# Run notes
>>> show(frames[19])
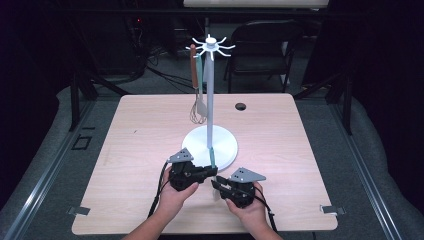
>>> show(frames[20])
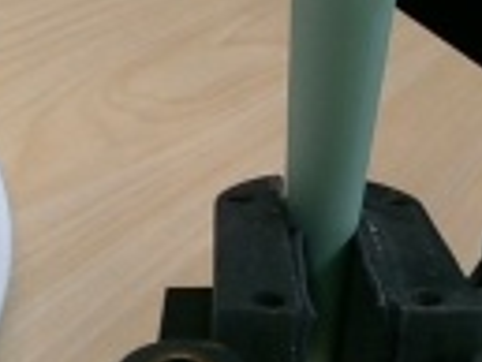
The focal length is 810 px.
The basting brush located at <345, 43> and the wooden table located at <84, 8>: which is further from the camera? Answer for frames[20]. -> wooden table
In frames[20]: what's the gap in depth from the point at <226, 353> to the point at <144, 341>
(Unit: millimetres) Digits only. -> 160
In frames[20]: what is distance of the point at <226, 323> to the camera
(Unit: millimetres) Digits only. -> 82
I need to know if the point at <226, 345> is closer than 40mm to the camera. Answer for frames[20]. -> No
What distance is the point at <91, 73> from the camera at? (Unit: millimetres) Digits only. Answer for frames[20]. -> 323
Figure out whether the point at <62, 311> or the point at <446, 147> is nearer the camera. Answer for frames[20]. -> point at <62, 311>
